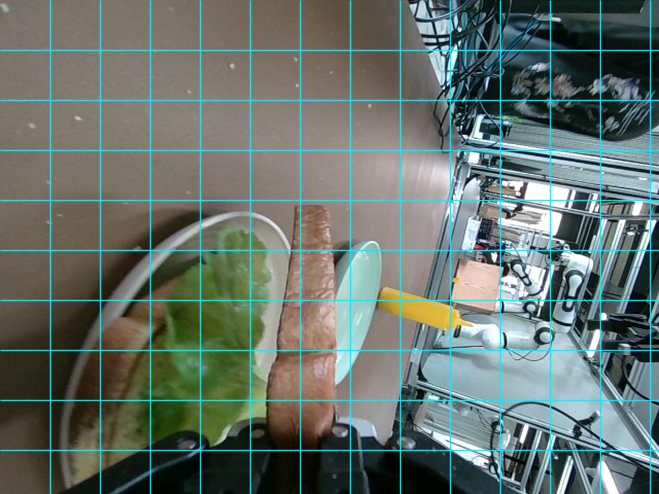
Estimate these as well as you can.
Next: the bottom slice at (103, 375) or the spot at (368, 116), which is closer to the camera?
bottom slice at (103, 375)
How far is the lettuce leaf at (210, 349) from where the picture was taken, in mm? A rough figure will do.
197
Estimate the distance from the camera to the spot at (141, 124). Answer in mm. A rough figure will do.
194
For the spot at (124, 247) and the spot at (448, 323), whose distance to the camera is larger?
spot at (448, 323)
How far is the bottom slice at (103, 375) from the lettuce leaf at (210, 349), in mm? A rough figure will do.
48
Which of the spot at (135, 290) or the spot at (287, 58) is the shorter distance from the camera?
spot at (135, 290)
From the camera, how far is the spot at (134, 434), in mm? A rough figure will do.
169
